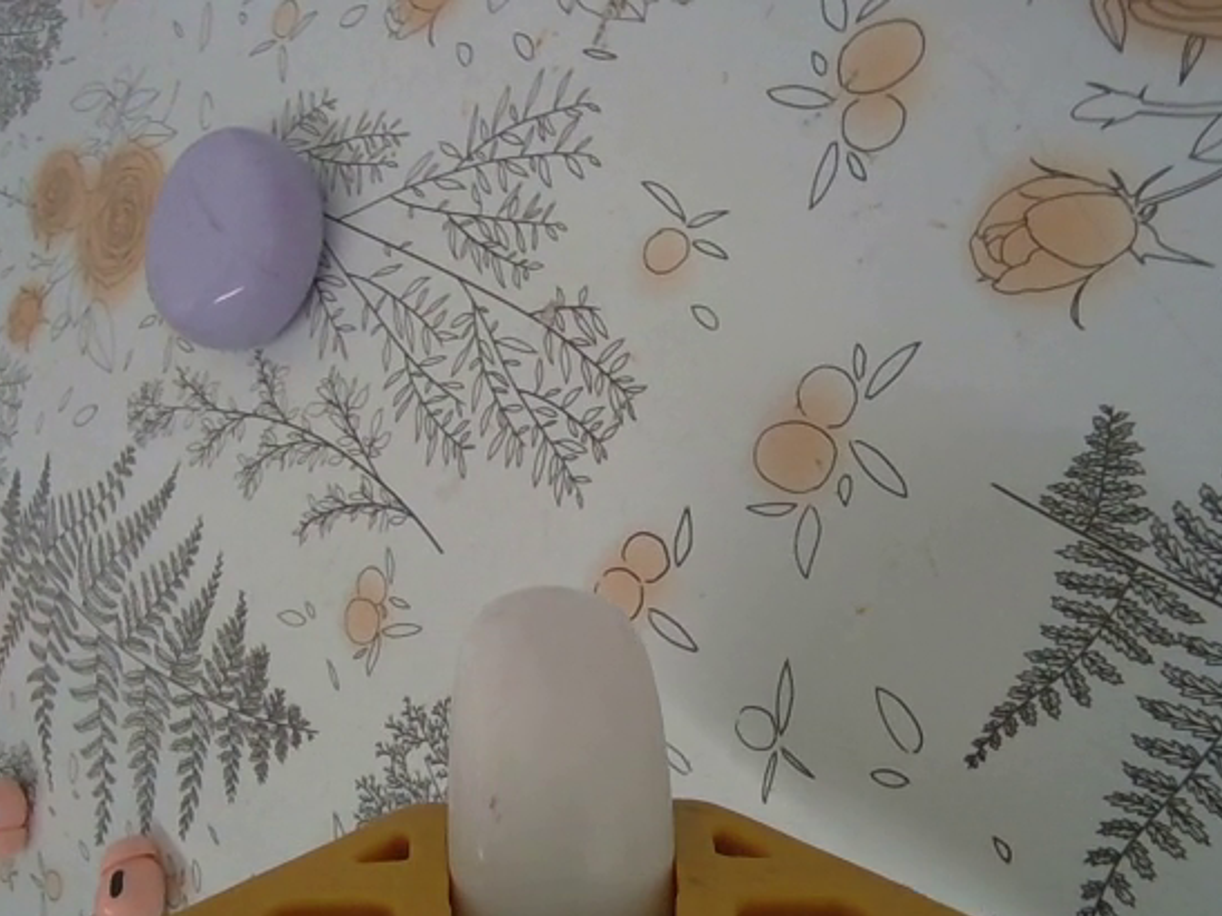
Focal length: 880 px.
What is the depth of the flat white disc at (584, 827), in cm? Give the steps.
Real size: about 1.9 cm
Edges: (451, 832), (674, 825)
Apparent size = sqrt((674 - 451)^2 + (832 - 825)^2) = 223 px
Distance from the camera = focal length * real size / apparent size = 880 * 1.9 / 223 = 7.5 cm
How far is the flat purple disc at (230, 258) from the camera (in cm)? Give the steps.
Real size: about 4.8 cm
Edges: (208, 347), (262, 132)
Apparent size = sqrt((262 - 208)^2 + (347 - 132)^2) = 222 px
Distance from the camera = focal length * real size / apparent size = 880 * 4.8 / 222 = 19.0 cm
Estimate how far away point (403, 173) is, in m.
0.187
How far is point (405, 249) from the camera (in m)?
0.184
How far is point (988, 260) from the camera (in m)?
0.121
